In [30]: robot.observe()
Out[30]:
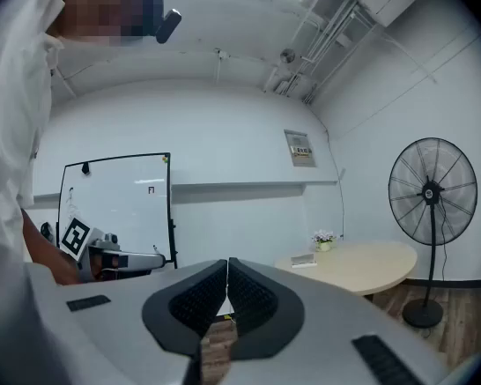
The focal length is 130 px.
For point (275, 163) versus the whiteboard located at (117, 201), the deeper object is point (275, 163).
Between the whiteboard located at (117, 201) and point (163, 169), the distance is 1.6 ft.
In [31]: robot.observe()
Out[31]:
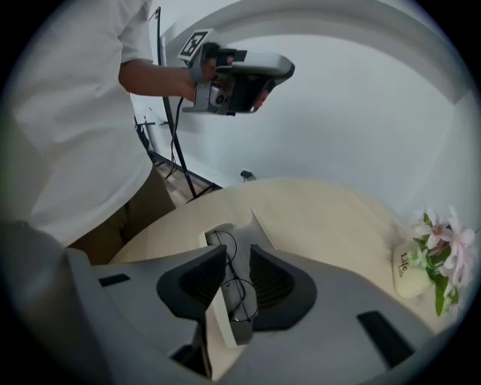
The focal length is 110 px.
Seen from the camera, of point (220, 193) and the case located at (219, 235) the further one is point (220, 193).
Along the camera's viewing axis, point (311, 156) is 1.9 ft out.
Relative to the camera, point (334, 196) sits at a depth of 0.9 ft.
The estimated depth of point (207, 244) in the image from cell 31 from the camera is 0.5 ft.
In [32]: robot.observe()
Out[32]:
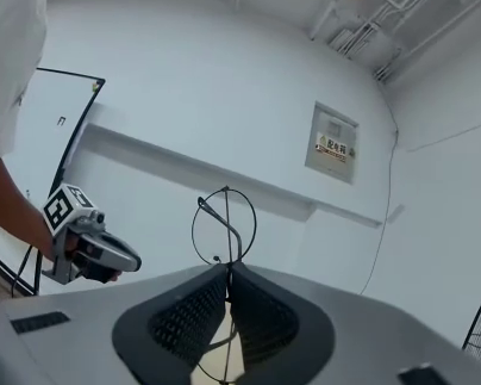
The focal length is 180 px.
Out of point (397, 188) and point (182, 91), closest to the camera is point (182, 91).
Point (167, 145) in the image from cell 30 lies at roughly 4.0 ft from the camera.
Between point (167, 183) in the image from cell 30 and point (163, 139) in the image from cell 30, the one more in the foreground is point (167, 183) in the image from cell 30.
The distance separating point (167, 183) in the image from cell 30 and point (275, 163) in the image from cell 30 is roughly 3.9 ft.
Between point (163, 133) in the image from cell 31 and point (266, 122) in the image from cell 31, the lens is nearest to point (266, 122) in the image from cell 31.
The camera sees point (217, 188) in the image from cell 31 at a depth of 4.4 ft.
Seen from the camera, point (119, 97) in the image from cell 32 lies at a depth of 3.1 ft.
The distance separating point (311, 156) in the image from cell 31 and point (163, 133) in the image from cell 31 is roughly 6.2 ft.
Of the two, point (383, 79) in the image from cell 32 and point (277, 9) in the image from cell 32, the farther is point (383, 79) in the image from cell 32.
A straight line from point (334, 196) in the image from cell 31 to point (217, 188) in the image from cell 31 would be 3.9 ft long.
